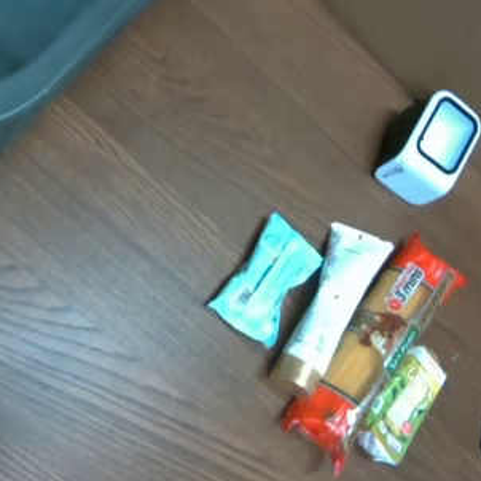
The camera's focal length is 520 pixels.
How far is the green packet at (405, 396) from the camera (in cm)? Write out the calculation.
Real size ≈ 13.9 cm
Endpoints: (373, 456), (430, 352)
Size in pixels = √((430 - 373)² + (456 - 352)²) = 119 px
Distance = focal length · real size / size in pixels = 520 · 13.9 / 119 = 60.7 cm
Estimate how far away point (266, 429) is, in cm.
54.0
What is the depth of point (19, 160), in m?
0.488
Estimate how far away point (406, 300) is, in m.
0.605
